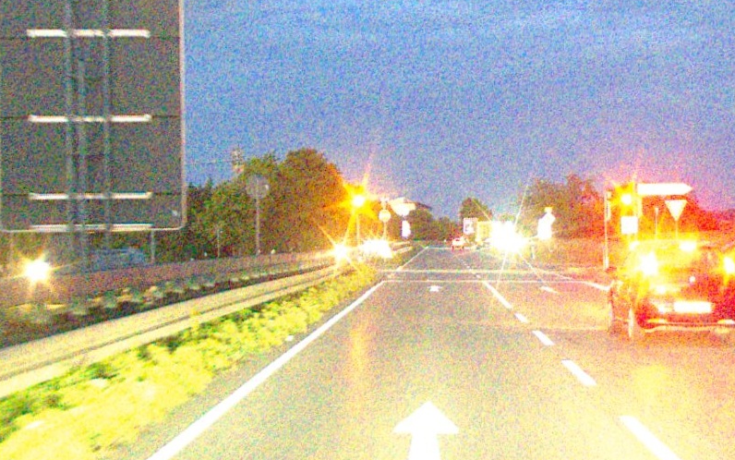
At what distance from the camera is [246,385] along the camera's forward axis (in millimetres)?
15178

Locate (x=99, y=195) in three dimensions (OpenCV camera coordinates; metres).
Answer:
(-3.63, -0.44, 20.59)

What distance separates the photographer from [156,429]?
11.8 m

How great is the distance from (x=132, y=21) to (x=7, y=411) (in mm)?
11018

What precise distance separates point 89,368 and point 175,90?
9.69m

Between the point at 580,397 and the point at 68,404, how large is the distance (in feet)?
18.0

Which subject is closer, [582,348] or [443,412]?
[443,412]

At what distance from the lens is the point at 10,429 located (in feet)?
31.3

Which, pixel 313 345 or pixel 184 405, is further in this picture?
pixel 313 345

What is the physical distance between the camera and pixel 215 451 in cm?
1064

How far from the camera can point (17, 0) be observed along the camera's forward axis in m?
20.7

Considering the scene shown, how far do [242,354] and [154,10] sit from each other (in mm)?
5348

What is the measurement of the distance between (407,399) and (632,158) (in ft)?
175

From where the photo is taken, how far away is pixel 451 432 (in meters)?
11.6

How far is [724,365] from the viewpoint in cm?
1780

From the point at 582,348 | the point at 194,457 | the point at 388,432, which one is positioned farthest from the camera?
the point at 582,348

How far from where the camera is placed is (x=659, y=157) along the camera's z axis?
58.3m

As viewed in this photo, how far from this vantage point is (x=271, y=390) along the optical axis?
49.0 ft

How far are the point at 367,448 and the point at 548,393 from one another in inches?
160

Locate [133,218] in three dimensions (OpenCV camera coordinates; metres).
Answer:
(-3.19, -0.15, 20.66)

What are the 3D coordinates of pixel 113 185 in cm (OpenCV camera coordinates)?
(-345, -57, 2060)

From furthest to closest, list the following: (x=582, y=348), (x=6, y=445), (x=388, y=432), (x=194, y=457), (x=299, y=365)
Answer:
(x=582, y=348)
(x=299, y=365)
(x=388, y=432)
(x=194, y=457)
(x=6, y=445)

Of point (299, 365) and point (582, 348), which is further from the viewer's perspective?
point (582, 348)
